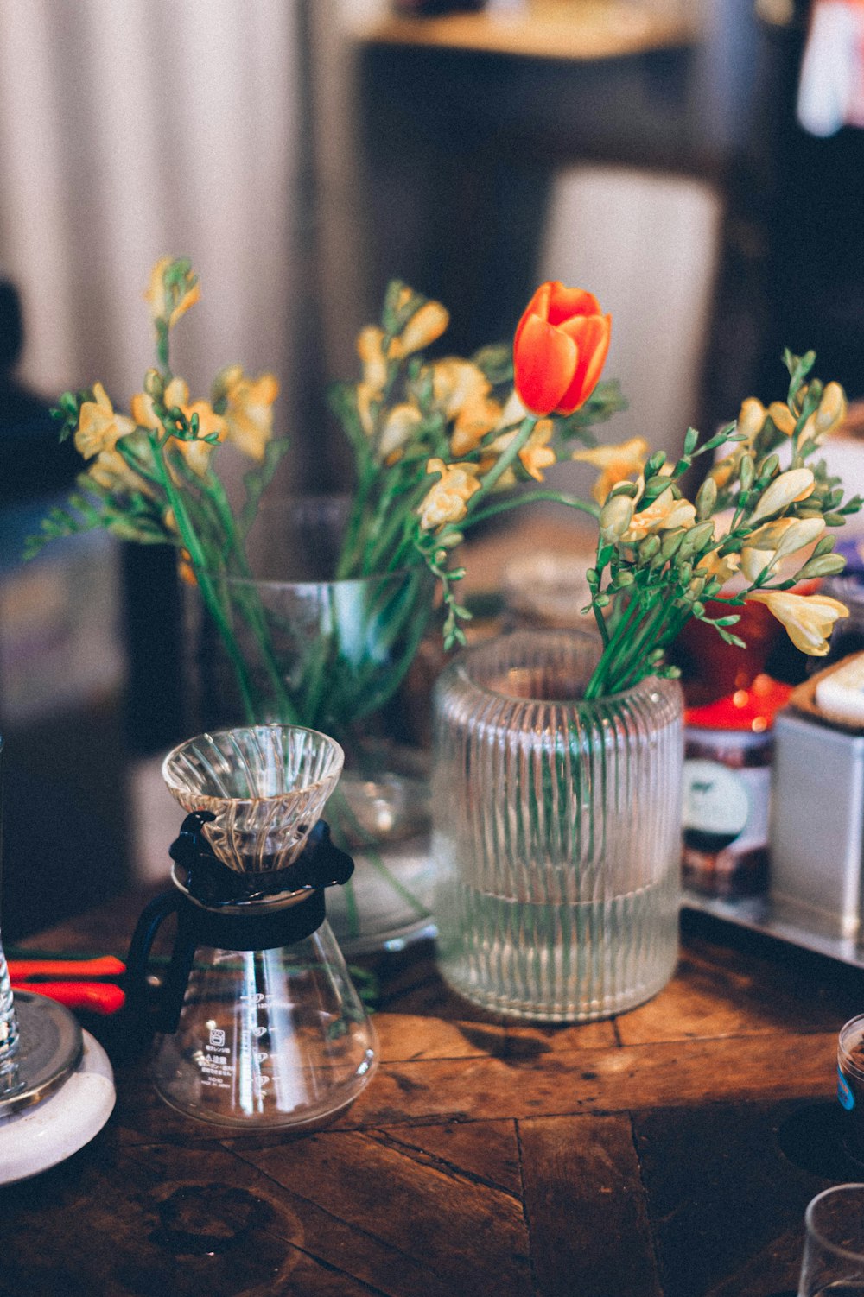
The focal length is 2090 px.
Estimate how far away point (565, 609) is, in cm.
147.5
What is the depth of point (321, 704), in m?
1.22
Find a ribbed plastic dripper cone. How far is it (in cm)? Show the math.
Pixel: (256, 790)
Edge pixels: (171, 791), (335, 786)
Size in pixels = sqrt((335 - 171)**2 + (791 - 786)**2) = 164 px
Physical size ~ 8.7 cm
Depth = focal length * physical size / size in pixels = 2090 * 8.7 / 164 = 110.9 cm
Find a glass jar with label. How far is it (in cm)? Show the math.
Pixel: (731, 790)
Edge pixels: (718, 894), (741, 689)
Size in pixels = sqrt((741 - 718)**2 + (894 - 689)**2) = 206 px
Physical size ~ 12.2 cm
Depth = focal length * physical size / size in pixels = 2090 * 12.2 / 206 = 123.8 cm
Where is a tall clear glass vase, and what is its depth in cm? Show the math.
Pixel: (333, 695)
Edge pixels: (271, 509), (411, 937)
Size in pixels = sqrt((411 - 271)**2 + (937 - 509)**2) = 450 px
Physical size ~ 26.8 cm
Depth = focal length * physical size / size in pixels = 2090 * 26.8 / 450 = 124.5 cm
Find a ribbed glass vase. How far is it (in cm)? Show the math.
Pixel: (553, 829)
Edge pixels: (537, 630), (568, 1020)
Size in pixels = sqrt((568 - 537)**2 + (1020 - 630)**2) = 391 px
Physical size ~ 21.7 cm
Depth = focal length * physical size / size in pixels = 2090 * 21.7 / 391 = 116.0 cm
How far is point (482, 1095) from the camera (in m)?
1.12
